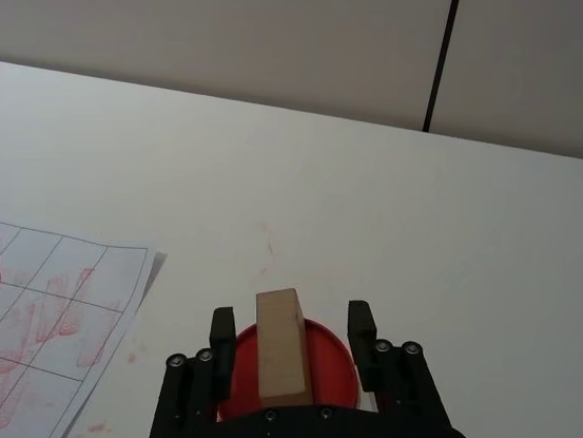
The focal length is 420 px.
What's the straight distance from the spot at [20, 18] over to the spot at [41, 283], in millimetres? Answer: My estimate is 308 mm.
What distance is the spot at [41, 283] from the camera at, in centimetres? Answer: 25.4 cm from the camera.
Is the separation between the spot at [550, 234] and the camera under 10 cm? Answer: No
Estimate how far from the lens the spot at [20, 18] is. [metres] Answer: Close to 0.405 m.
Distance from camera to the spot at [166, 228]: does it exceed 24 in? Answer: No
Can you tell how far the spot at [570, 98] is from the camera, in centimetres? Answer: Roughly 28.8 cm.
